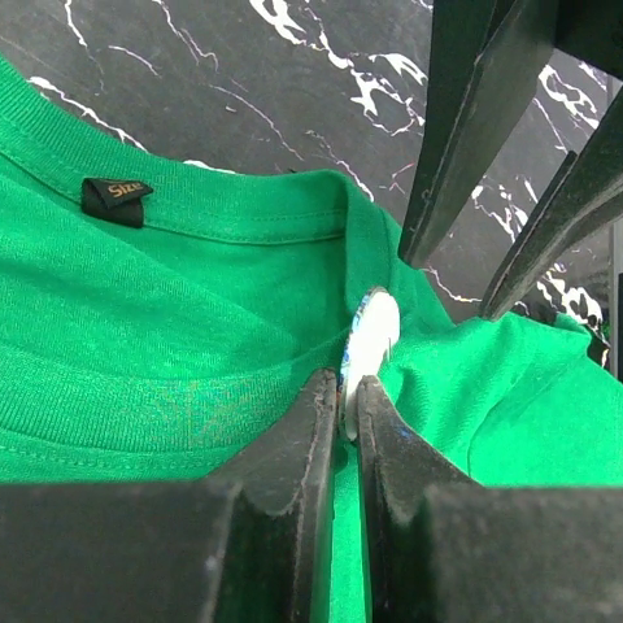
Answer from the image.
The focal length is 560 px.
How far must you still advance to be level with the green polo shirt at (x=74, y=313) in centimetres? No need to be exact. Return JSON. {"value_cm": 1}
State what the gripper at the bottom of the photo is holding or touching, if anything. Its dark jaws are pinching a thin white rounded piece, seen nearly edge-on, against the fabric.
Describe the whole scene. A bright green garment with a ribbed neckline and a small black size label lies on a dark, marble-patterned surface with white veins. Dark gripper jaws at the bottom close on a thin white rounded piece by the collar. Two more dark, tapered fingers reach in from the upper right.
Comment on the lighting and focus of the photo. The scene is brightly and fairly evenly lit, with most of it reasonably clear, though the image looks slightly grainy and the nearest gripper parts are softer.
